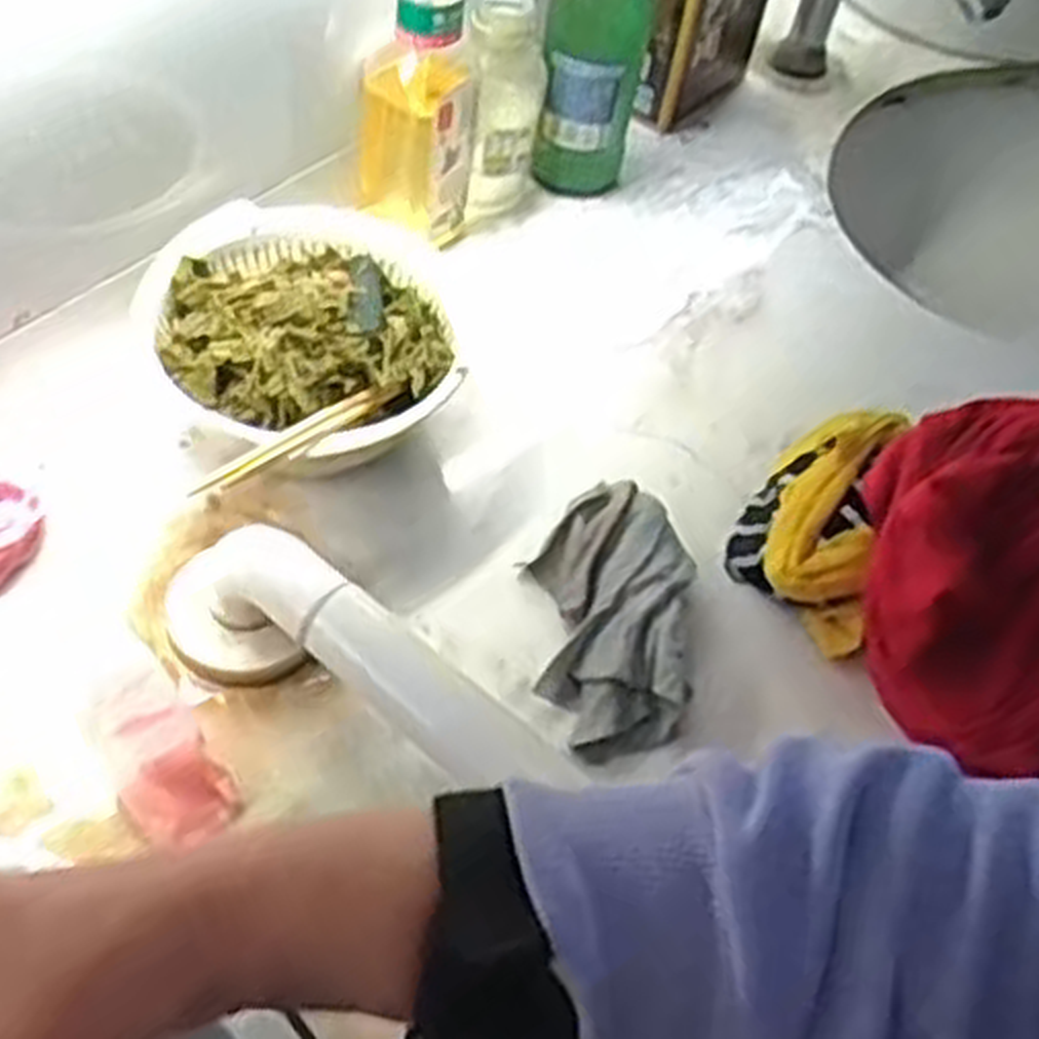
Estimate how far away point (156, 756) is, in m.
0.56
